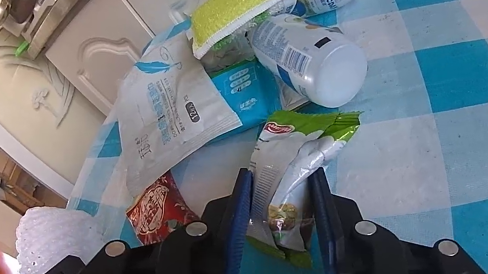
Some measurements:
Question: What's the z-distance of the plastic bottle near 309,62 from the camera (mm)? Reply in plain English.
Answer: In this image, the depth of the plastic bottle near 309,62 is roughly 131 millimetres.

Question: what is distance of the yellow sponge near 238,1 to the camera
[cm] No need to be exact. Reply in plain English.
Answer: In this image, the depth of the yellow sponge near 238,1 is roughly 17 centimetres.

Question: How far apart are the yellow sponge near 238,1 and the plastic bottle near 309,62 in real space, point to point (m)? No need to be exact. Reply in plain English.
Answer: The straight-line distance between the yellow sponge near 238,1 and the plastic bottle near 309,62 is 0.08 metres.

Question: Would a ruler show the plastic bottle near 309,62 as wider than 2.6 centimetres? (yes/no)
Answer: Yes

